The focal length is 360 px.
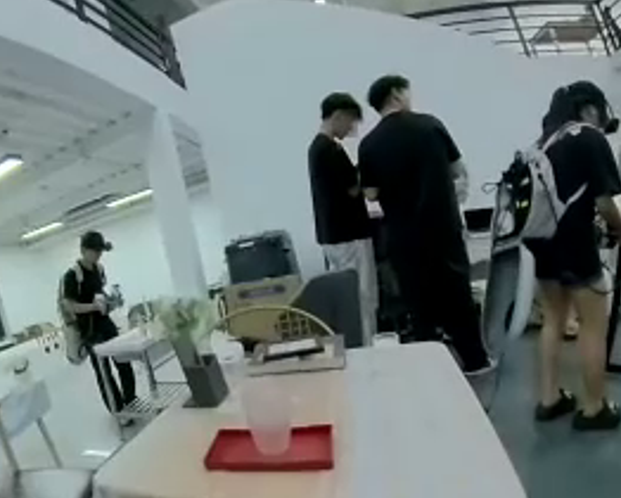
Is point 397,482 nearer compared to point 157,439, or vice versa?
point 397,482

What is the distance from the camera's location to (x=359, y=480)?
0.430 metres

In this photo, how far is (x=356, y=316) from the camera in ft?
5.255

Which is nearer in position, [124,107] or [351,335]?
[351,335]

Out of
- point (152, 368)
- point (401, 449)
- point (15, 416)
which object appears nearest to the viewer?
point (401, 449)

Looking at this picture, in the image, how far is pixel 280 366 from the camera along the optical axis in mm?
855

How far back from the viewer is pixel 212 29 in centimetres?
361.7

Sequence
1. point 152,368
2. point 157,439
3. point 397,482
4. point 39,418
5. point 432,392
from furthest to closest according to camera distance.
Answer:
point 152,368
point 39,418
point 432,392
point 157,439
point 397,482

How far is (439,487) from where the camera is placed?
40.2cm

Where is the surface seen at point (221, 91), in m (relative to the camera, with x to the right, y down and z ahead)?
(-0.805, -1.647, 3.628)

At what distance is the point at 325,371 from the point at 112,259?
470.7cm

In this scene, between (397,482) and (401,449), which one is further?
(401,449)

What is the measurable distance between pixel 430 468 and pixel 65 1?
3244 mm

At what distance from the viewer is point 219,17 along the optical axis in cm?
361.0

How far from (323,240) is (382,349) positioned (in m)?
1.576

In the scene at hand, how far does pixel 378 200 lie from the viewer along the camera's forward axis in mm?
2328

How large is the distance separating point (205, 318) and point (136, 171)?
435.3cm

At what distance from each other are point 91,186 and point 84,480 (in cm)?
455.8

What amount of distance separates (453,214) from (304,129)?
1797 mm

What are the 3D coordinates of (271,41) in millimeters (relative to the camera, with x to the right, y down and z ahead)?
(-254, -2066, 3545)

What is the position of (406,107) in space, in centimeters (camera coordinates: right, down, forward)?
(60.9, -84.8, 233.0)

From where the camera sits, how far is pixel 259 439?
0.504 meters

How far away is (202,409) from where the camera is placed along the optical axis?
2.238 feet
